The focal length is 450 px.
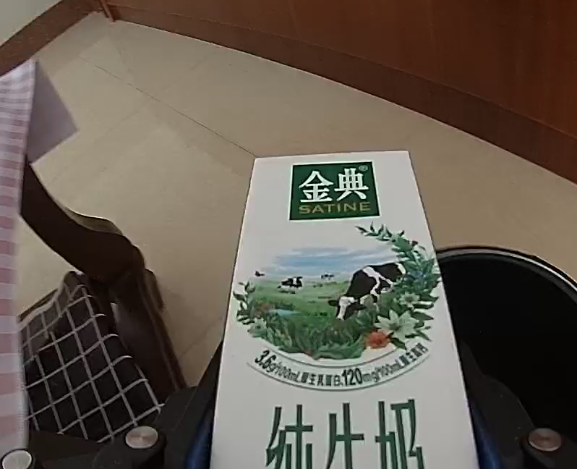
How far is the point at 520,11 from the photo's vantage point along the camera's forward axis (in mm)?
506

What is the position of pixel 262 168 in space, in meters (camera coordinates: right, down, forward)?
(-0.008, -0.021, 0.143)

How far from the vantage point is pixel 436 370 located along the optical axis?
0.086 meters

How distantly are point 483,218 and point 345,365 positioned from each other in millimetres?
662

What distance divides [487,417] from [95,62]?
6.512 ft

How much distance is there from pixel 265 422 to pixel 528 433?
0.053m

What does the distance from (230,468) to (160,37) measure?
178.2cm

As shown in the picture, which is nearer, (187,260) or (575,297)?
(575,297)

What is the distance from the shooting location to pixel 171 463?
73mm

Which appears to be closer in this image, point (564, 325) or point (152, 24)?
point (564, 325)

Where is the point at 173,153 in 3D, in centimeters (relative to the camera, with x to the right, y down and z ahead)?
(-28.0, -19.2, 103.6)

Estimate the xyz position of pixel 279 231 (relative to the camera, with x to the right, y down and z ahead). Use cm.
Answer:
(-0.2, -0.1, 12.2)

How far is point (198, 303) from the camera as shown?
29.29 inches

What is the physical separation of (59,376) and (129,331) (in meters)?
0.131

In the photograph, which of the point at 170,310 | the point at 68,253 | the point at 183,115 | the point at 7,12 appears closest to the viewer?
the point at 68,253

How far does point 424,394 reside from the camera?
8.3 cm

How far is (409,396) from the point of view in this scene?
0.083 metres

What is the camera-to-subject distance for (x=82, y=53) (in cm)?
183.8

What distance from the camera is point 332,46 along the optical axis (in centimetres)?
91.1

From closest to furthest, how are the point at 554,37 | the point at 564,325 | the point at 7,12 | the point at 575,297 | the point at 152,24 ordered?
the point at 575,297
the point at 564,325
the point at 554,37
the point at 152,24
the point at 7,12

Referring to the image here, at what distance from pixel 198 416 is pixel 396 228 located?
0.227 feet

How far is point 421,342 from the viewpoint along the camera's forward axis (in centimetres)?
9.1

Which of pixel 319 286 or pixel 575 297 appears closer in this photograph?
pixel 319 286
